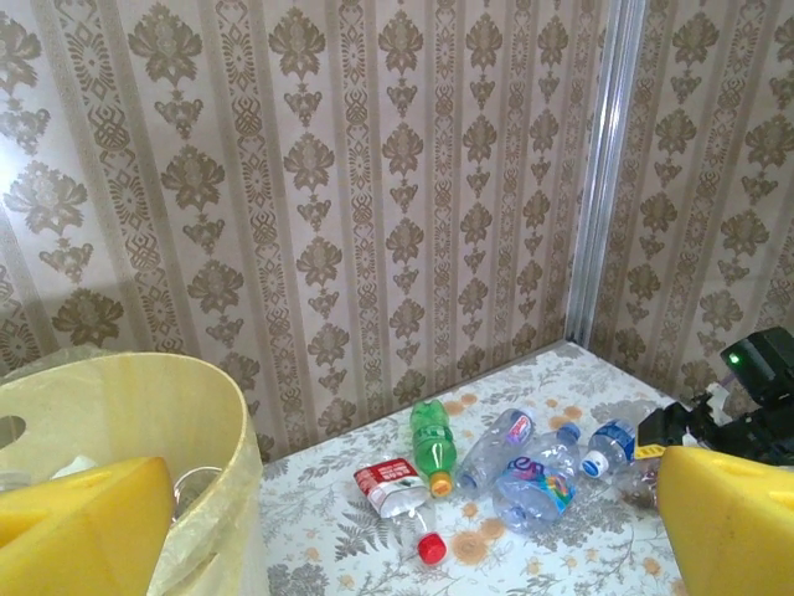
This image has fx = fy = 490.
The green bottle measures 56 millimeters across.
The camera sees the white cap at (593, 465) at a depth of 658 millimeters.
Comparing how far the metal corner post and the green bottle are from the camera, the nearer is the green bottle.
